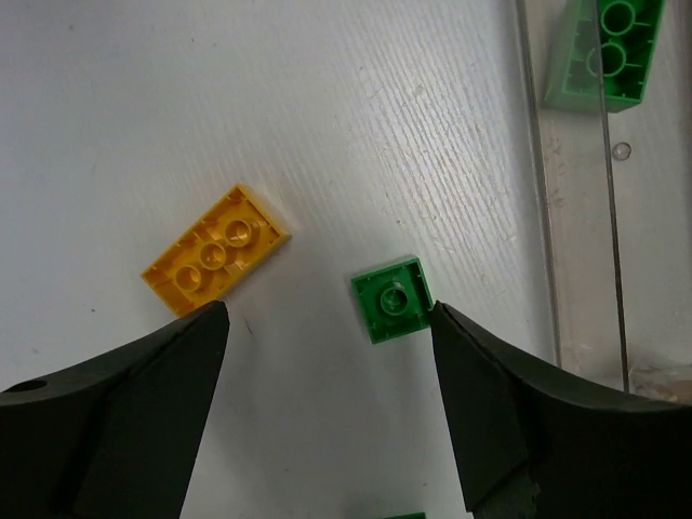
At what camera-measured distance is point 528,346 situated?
8.26 inches

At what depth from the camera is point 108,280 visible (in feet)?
0.719

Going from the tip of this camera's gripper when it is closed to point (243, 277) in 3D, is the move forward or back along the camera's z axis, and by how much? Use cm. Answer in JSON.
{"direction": "forward", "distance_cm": 6.4}

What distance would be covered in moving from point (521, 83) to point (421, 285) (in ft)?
0.346

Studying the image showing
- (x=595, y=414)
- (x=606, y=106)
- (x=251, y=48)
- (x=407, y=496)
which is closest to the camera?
(x=595, y=414)

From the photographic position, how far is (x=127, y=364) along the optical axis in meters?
0.089

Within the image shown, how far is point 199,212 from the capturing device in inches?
8.35

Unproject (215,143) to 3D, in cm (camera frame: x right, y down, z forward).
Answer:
(-6.4, -6.0, 20.7)

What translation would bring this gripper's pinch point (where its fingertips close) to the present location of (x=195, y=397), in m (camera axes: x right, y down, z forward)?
(-0.037, 0.021, -0.030)

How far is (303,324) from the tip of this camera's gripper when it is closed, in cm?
6.9

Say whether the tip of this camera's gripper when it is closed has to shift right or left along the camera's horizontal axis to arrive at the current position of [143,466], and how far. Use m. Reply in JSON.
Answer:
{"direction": "left", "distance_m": 0.037}

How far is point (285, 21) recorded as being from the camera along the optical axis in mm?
199

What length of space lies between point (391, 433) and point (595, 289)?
124 mm

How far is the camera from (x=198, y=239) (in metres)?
0.196

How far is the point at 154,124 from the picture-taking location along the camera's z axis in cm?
20.8

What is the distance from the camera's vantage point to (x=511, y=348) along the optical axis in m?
0.102

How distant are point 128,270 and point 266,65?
125 millimetres

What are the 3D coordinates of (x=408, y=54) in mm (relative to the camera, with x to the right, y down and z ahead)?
(29, -99, 197)

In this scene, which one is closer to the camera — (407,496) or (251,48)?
(251,48)

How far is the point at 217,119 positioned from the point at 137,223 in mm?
67

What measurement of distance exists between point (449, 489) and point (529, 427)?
176 millimetres

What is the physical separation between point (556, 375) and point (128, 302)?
206 mm

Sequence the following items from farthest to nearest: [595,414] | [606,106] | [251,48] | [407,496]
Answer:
[407,496] → [251,48] → [606,106] → [595,414]

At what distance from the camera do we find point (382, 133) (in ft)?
0.664

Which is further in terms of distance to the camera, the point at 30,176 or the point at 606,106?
the point at 30,176

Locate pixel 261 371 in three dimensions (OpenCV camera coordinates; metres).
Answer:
(-0.044, 0.055, 0.220)
